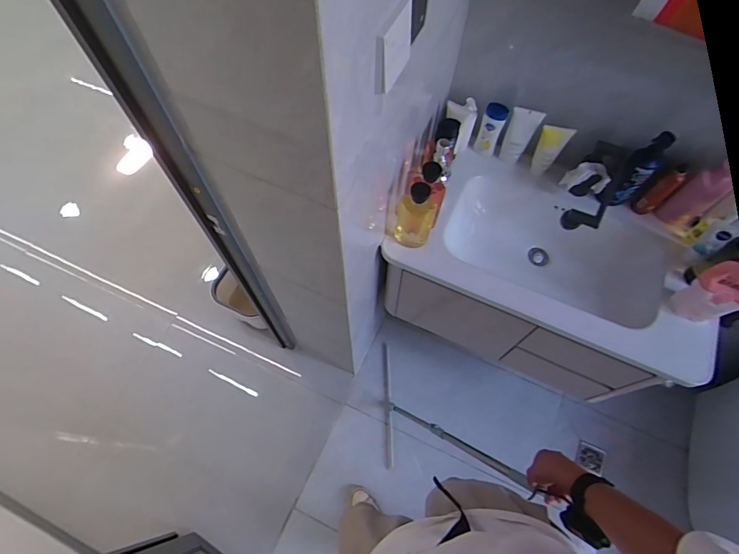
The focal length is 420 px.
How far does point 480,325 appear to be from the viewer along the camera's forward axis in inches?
51.25

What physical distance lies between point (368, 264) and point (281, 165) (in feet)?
1.817

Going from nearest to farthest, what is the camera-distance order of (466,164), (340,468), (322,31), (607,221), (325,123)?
(322,31), (325,123), (607,221), (466,164), (340,468)

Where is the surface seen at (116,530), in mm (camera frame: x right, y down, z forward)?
(-959, 962, 1579)

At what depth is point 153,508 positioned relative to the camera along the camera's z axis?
1.609 meters

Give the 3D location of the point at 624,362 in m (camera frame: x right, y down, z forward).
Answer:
(0.662, 0.223, 1.086)

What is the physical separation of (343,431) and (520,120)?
1353 mm

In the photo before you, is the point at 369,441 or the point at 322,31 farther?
the point at 369,441

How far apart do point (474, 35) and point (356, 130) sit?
2.200 ft

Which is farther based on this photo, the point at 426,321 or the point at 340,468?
the point at 340,468

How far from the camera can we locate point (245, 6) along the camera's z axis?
1.290 feet

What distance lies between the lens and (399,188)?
1.091 m

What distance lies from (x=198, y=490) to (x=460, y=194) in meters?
1.538

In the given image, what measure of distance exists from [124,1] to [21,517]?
1848mm

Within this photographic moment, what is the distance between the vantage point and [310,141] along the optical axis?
529 millimetres

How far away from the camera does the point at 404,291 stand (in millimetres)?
1371

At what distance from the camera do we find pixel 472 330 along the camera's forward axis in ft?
4.506

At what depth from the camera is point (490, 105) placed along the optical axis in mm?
1156

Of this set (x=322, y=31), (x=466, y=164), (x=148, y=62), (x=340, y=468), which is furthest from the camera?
(x=340, y=468)

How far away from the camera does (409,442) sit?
5.833 ft

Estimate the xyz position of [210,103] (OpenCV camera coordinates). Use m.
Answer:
(-0.211, -0.231, 0.557)

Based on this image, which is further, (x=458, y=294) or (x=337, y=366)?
(x=337, y=366)

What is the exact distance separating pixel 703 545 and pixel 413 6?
0.686m
